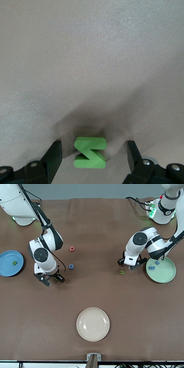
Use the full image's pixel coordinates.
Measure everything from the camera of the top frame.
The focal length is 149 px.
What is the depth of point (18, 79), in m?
0.142
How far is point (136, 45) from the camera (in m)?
0.140
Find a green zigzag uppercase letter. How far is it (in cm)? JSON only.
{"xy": [90, 153], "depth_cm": 14.5}
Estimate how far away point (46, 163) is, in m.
0.116
